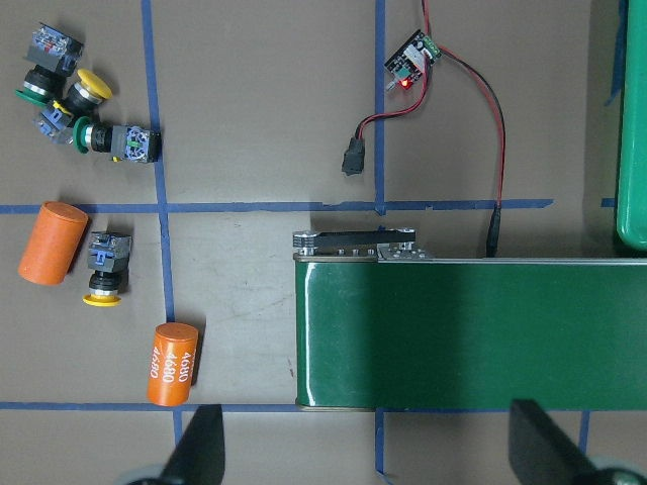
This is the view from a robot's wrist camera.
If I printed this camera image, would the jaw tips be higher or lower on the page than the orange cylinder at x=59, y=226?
Lower.
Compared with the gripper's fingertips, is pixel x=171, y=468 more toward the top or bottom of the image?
Bottom.
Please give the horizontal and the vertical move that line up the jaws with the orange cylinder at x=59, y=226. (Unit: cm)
Left 29.3 centimetres / up 3.8 centimetres.
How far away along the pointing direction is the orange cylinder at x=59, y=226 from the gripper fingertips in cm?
33.1 centimetres.
